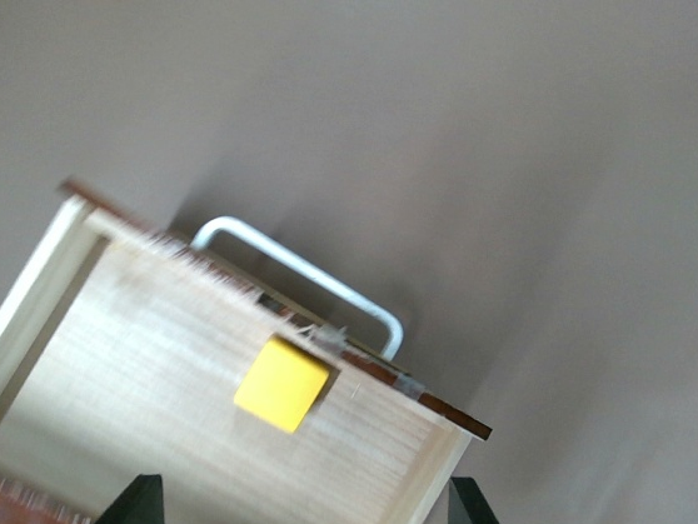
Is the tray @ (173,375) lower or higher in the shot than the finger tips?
higher
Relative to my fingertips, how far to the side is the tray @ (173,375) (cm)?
11.9 to the left
